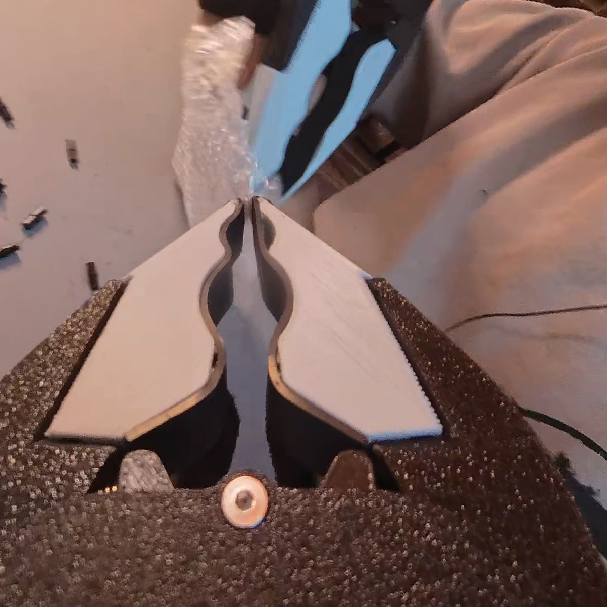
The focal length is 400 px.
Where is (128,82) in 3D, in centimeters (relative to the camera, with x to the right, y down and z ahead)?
(-15.2, -19.2, 31.0)

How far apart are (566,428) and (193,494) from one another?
0.269 metres

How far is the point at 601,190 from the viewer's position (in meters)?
0.286

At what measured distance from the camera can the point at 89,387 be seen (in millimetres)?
70

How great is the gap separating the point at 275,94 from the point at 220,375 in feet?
0.440

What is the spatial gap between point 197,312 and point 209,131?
0.109 metres

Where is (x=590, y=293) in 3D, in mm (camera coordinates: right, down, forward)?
(174, -10, 275)

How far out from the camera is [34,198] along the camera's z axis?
0.208m

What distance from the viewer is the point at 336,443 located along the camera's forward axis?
2.84 inches

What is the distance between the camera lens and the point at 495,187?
322 mm

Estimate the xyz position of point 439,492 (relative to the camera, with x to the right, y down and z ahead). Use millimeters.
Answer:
(18, 25, 64)

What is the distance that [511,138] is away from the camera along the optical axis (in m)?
0.315

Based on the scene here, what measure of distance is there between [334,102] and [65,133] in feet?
0.596

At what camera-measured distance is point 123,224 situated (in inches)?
9.85

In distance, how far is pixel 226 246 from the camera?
0.106m

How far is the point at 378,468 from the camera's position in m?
0.067

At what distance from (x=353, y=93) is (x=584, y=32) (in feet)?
0.858

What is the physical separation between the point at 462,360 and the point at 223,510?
51 millimetres
